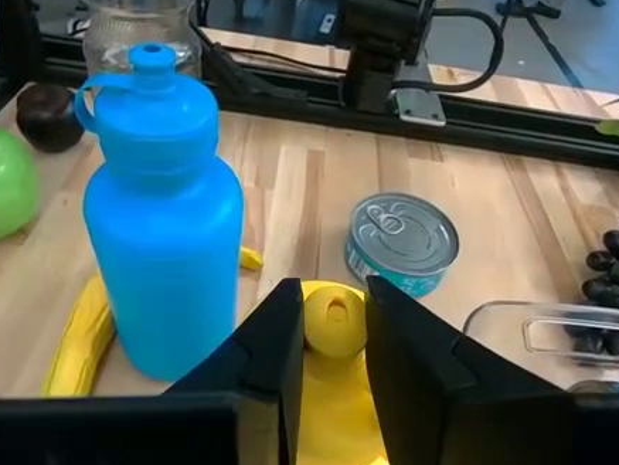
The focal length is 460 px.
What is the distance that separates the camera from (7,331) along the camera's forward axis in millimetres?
287

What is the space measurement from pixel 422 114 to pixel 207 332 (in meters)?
0.35

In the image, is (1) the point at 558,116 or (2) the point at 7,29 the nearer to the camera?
(2) the point at 7,29

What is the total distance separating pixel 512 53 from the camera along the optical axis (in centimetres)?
282.9

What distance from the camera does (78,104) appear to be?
17.7 centimetres

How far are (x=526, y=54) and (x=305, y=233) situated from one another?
303.1 cm

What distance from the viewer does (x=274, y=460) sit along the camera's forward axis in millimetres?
57

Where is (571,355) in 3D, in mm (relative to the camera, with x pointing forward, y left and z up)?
(342, -192, -90)

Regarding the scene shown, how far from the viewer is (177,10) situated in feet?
0.87

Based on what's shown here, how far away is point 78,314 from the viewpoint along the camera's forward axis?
26.8 centimetres

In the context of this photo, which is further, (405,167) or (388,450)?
(405,167)

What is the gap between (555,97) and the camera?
2.028ft

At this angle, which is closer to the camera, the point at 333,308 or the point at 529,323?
the point at 333,308

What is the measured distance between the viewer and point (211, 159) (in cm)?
19.3

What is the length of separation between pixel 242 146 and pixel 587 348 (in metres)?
0.34

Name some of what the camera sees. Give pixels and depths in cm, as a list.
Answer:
- blue bottle [162, 257]: 19.4 cm
- banana [78, 345]: 25.7 cm

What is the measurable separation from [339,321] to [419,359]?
0.03 m

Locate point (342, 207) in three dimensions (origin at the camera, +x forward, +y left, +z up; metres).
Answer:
(0.413, -0.029, 0.022)
